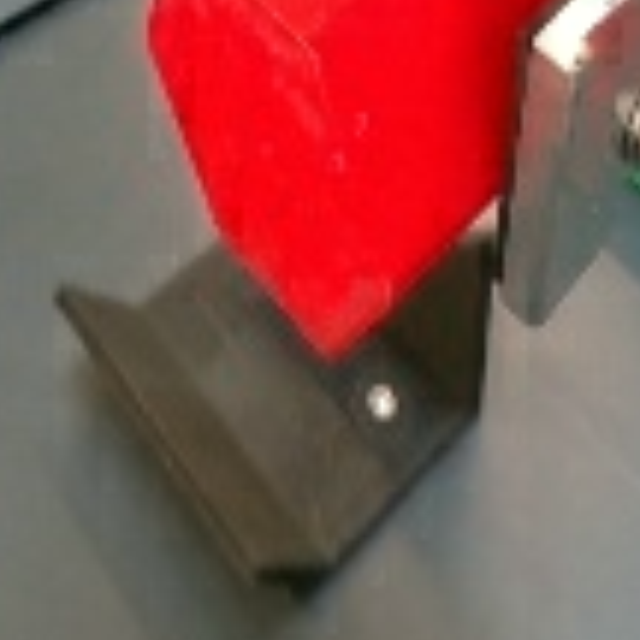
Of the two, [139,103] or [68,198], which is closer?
[68,198]

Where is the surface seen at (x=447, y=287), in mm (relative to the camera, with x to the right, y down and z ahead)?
(44, -8, 318)

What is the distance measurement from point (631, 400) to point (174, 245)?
195mm

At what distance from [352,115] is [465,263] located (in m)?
0.193

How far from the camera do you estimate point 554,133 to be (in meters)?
0.116

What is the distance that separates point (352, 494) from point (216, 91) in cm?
21.1

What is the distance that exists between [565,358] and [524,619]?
3.38 inches

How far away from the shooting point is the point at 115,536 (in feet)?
1.096

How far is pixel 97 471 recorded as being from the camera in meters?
0.348

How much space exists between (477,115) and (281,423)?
0.222 m

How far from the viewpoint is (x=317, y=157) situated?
0.120 meters

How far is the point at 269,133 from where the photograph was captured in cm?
12.5

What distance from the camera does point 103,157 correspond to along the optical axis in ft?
1.418

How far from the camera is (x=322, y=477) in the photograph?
13.05 inches

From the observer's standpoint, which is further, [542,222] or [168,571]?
[168,571]

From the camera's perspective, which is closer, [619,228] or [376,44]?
[376,44]

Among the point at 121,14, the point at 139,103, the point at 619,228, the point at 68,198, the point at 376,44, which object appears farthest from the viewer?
the point at 121,14

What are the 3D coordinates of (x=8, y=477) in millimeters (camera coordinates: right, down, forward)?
(-115, 44, 350)

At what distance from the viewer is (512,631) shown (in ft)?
1.003

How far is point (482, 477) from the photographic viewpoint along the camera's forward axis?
13.18 inches

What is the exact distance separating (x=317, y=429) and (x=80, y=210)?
0.475 feet

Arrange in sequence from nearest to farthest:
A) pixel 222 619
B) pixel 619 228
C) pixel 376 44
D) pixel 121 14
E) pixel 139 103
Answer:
pixel 376 44, pixel 222 619, pixel 619 228, pixel 139 103, pixel 121 14

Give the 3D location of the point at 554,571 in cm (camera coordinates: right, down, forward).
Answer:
(8.1, 6.5, 31.5)
